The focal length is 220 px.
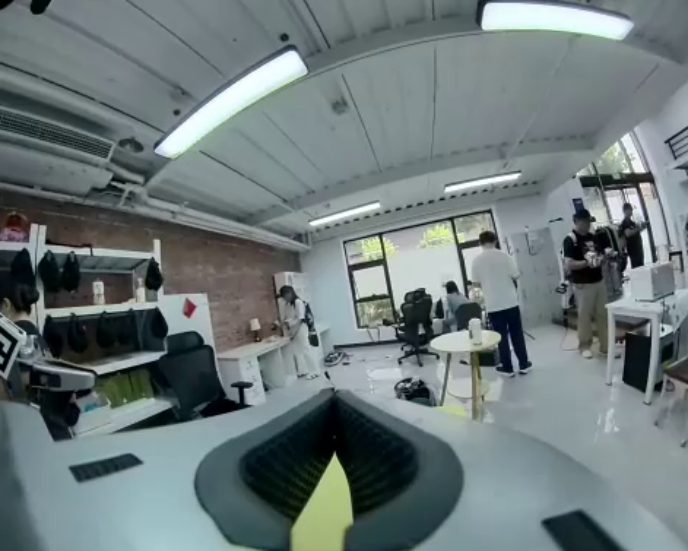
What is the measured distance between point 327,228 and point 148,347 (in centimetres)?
498.6

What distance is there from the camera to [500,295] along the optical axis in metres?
2.42

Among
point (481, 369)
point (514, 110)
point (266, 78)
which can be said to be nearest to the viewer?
point (266, 78)

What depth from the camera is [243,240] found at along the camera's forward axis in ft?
13.77

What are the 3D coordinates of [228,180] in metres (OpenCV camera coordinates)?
(-1.612, -1.353, 2.802)

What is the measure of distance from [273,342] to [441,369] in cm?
277.8

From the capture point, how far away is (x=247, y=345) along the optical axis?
357.7 cm

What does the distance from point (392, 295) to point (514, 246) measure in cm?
318.0

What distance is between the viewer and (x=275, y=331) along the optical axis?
453.9 centimetres

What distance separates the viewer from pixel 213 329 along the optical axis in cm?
307.5

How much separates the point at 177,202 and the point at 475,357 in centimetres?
438.9

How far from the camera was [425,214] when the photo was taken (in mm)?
5296

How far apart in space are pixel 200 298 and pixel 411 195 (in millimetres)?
4429

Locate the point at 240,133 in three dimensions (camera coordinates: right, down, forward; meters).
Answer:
(-1.076, -1.507, 2.004)

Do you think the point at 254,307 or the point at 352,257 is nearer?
the point at 254,307

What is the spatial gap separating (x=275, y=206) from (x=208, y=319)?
2.44 meters

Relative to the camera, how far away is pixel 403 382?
2.62 m

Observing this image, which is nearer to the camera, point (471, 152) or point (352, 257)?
point (471, 152)

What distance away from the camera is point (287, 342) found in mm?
3756

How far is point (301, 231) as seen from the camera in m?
5.95

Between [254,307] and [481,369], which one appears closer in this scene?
[481,369]

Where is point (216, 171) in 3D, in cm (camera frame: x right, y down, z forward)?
(-165.1, -137.7, 254.0)

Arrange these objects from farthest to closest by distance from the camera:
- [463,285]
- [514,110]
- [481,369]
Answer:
[463,285], [481,369], [514,110]
